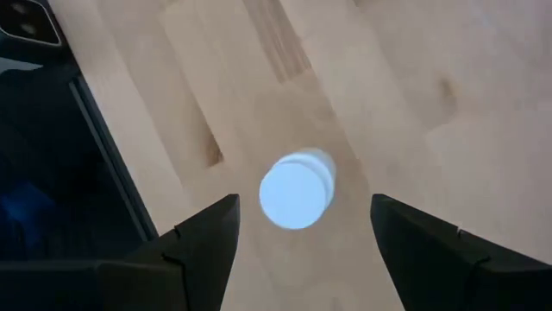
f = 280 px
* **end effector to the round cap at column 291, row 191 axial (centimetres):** 3
